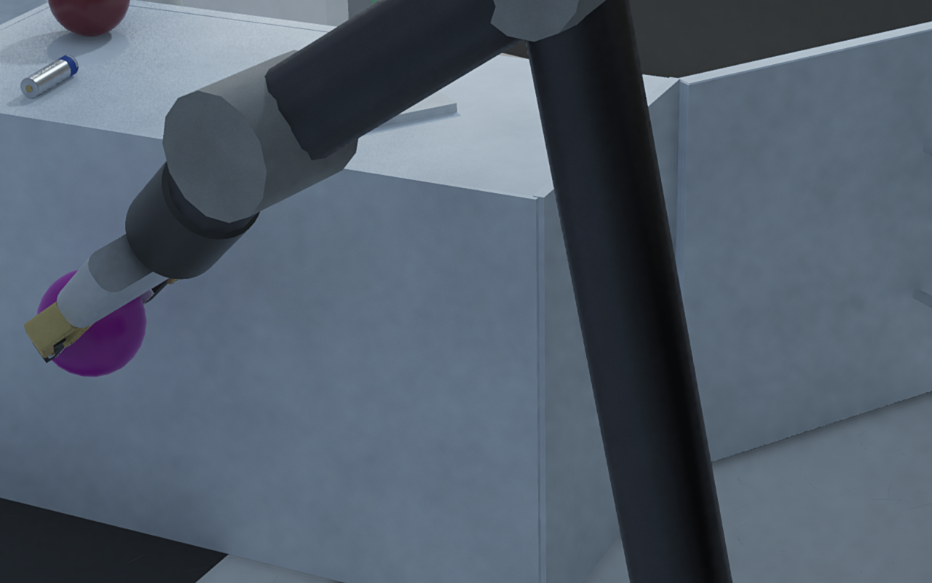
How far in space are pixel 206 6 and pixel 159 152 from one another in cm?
141.2

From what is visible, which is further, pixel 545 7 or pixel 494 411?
pixel 494 411

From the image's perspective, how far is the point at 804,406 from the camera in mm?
1592

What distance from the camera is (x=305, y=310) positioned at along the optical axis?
4.462 feet

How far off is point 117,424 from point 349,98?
1.597ft

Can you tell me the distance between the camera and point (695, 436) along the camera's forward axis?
1.09m

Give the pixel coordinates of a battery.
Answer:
[49,76]

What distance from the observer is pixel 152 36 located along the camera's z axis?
5.066 feet

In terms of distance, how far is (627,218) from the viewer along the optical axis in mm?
1046

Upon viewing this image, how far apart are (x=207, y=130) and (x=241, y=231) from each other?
0.10 meters

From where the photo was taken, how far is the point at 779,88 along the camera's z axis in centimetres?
147.1

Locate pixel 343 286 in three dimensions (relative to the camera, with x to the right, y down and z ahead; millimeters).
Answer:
(-75, -3, 1340)

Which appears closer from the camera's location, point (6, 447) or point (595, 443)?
point (595, 443)

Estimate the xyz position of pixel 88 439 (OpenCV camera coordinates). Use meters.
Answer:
(-0.256, 0.101, 1.484)

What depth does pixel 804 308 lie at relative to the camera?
155.7 cm

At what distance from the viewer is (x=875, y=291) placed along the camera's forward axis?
1588 millimetres

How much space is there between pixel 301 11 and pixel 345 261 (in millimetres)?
1350

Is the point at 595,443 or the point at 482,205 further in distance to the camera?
the point at 595,443
